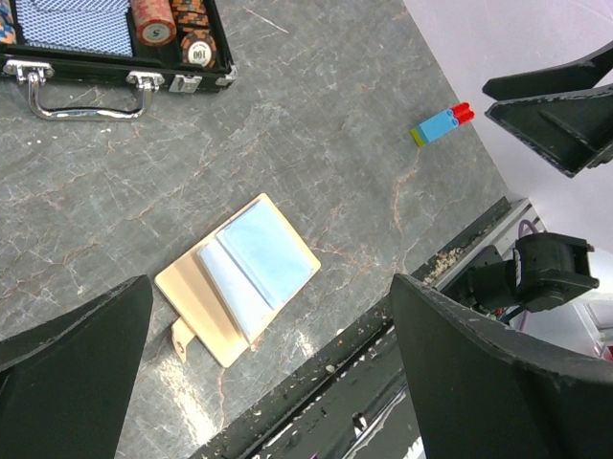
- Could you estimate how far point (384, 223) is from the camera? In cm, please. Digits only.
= 55.7
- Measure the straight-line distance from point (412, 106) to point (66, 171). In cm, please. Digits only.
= 53.7
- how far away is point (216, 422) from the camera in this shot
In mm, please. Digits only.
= 348
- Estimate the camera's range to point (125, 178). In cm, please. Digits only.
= 36.6
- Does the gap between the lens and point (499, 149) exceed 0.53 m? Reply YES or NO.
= YES
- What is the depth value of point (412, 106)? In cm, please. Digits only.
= 69.1
